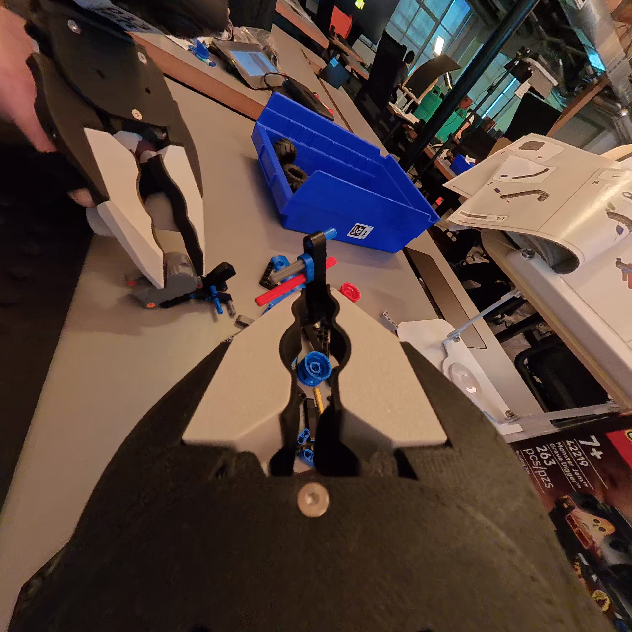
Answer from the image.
Prompt: Camera-to-blue bin located at (342, 201) range? [metres]
Response: Looking through the camera, the blue bin located at (342, 201) is about 0.38 m away.

Prompt: In this image, is the surface at (331, 281) over 0.63 m away from the camera?
Response: No.

Prompt: How far does the camera sit from the black lift-arm sub-assembly located at (313, 270)? [metres]
Response: The black lift-arm sub-assembly located at (313, 270) sits 0.13 m from the camera.

Prompt: i need the depth for the surface at (36, 421)
[metres]
Response: Measured from the camera, the surface at (36, 421) is 0.16 m away.

Prompt: How far back from the lens is the red axle located at (290, 283)? [metres]
Response: The z-distance from the camera to the red axle located at (290, 283) is 0.13 m.

Prompt: what is distance of the grey table located at (102, 376) to the camera
[metres]
Response: From where the picture was taken, the grey table located at (102, 376) is about 0.19 m away.

Prompt: Tell me how far into the scene the surface at (391, 119) sits, measured from the camera. [metres]
Response: Along the camera's viewing axis, the surface at (391, 119) is 2.37 m out.

